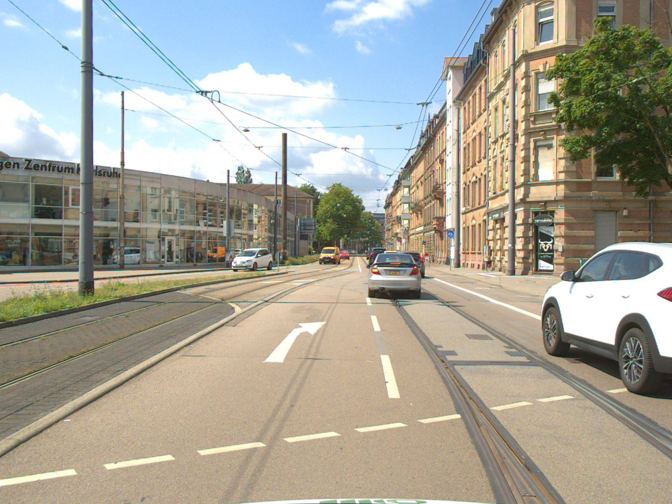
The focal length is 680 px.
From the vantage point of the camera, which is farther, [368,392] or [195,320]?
[195,320]

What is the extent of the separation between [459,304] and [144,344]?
11.2 m

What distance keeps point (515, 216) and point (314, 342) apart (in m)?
30.9

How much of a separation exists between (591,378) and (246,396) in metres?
4.38

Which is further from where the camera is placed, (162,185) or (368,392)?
(162,185)

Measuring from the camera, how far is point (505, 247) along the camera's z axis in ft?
136

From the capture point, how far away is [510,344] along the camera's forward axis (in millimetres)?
11506

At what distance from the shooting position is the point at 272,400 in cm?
706

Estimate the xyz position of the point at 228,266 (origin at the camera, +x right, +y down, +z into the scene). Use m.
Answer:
(-9.06, 1.14, 57.31)

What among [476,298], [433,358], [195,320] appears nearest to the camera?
[433,358]

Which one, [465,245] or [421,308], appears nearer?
[421,308]

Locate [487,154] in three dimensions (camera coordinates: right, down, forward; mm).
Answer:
(10721, -6584, 47877)

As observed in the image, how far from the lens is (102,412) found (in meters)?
6.37

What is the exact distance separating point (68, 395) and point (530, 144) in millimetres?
33537

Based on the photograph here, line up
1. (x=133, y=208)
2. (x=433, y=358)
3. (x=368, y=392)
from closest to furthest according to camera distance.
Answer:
(x=368, y=392) → (x=433, y=358) → (x=133, y=208)

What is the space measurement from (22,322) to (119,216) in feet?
129

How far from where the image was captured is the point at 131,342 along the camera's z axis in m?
11.4

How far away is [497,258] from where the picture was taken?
147 ft

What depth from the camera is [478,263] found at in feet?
169

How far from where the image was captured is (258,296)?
22702 mm

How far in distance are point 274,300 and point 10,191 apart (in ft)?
116

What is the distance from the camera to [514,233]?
40.2 metres

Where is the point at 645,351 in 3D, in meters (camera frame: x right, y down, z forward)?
(3.43, 1.05, 7.53)
